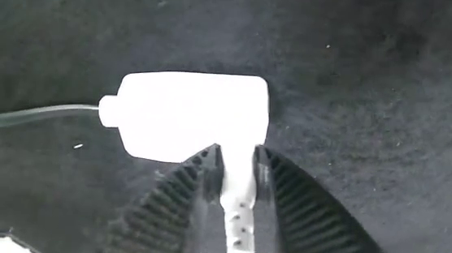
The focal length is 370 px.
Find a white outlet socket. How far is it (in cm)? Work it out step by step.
Pixel: (191, 113)
Endpoints: (100, 118), (266, 129)
Apparent span = sqrt((266 - 100)**2 + (129 - 118)**2) = 166 px
True span ~ 6.2 cm
Depth = focal length * true span / apparent span = 370 * 6.2 / 166 = 13.8 cm
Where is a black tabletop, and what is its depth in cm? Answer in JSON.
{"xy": [390, 40], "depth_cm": 12.0}
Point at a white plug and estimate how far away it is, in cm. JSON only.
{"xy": [237, 202], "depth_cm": 12.1}
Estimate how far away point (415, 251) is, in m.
0.242
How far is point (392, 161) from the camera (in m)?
0.169
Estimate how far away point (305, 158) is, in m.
0.166
